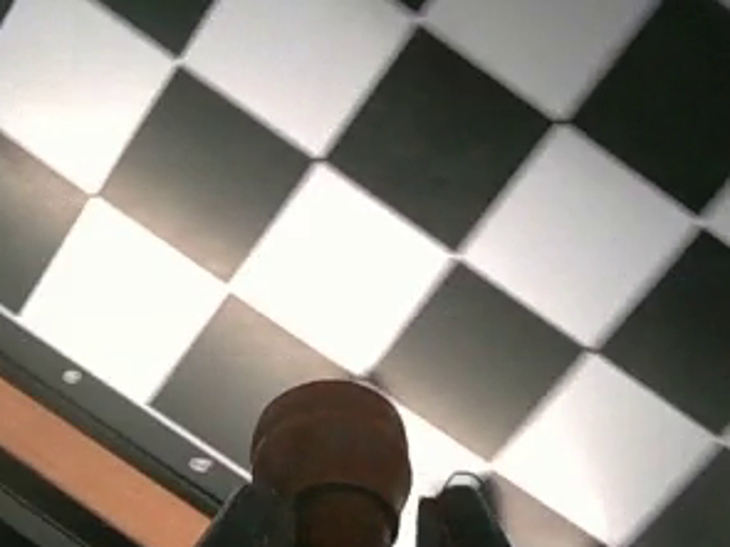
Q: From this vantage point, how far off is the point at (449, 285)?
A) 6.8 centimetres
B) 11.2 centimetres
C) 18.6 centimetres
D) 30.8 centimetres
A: C
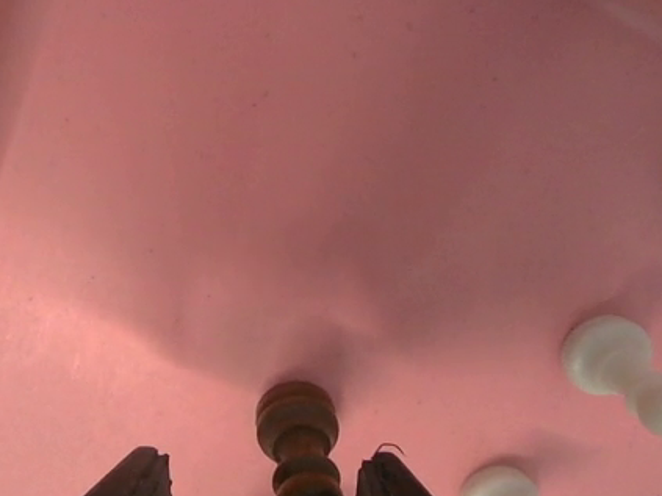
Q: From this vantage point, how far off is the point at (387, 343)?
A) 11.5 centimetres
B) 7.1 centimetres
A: A
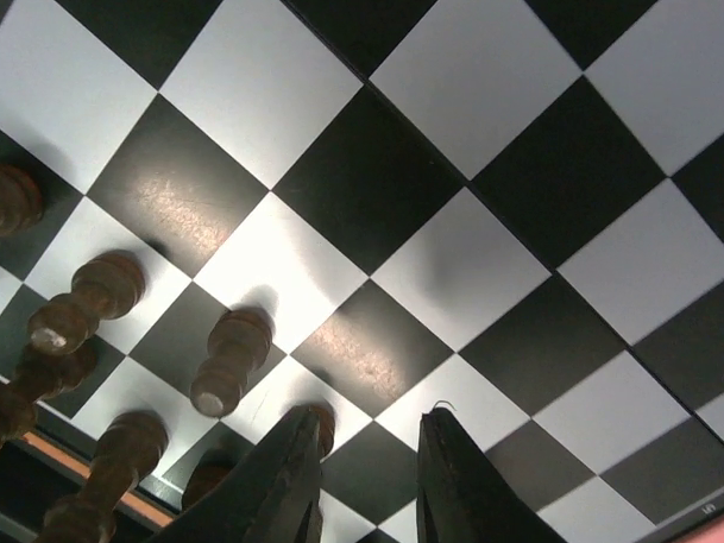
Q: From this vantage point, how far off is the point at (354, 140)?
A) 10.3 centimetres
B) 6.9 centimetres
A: A
